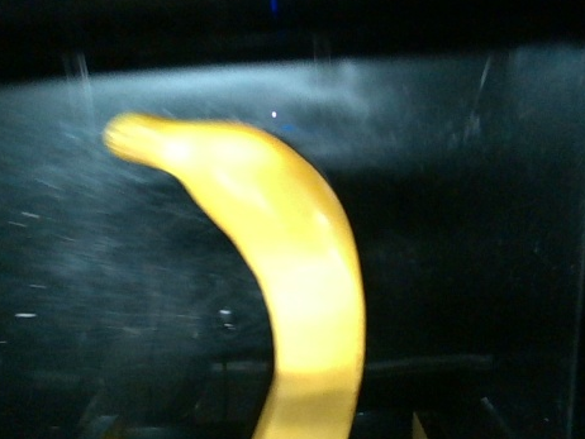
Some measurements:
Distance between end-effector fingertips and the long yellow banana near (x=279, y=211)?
7.1 cm.

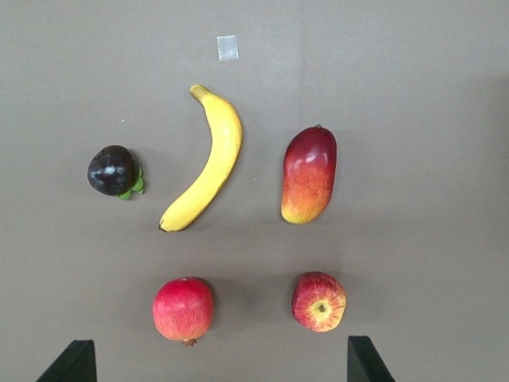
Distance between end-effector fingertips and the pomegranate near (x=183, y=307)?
37.2 cm.

